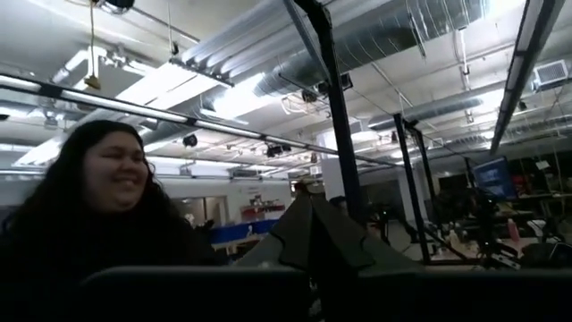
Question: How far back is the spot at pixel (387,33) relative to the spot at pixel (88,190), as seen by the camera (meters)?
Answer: 1.82 m

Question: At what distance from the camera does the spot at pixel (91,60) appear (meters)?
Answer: 2.54 m

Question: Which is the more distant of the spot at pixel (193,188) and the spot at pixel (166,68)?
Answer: the spot at pixel (193,188)

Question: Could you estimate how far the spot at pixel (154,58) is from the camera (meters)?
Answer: 3.02 m

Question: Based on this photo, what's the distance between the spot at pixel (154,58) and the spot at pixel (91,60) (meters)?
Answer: 0.62 m

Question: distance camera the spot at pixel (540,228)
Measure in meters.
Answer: 1.97 m

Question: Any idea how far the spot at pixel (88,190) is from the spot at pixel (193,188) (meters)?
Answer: 4.88 m

